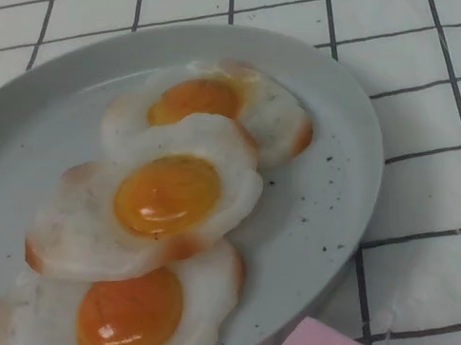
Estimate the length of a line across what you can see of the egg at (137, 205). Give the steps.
Actual span ~ 8.7 cm
Edges: (26, 250), (256, 158)
Apparent span = sqrt((256 - 26)**2 + (250 - 158)**2) = 248 px
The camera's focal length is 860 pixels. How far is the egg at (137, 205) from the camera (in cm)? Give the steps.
Depth = focal length * actual span / apparent span = 860 * 8.7 / 248 = 30.2 cm
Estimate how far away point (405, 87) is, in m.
0.358
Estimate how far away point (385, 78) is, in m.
0.364
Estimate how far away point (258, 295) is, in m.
0.292
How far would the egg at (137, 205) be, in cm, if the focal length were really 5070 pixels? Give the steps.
Depth = focal length * actual span / apparent span = 5070 * 8.7 / 248 = 177.9 cm
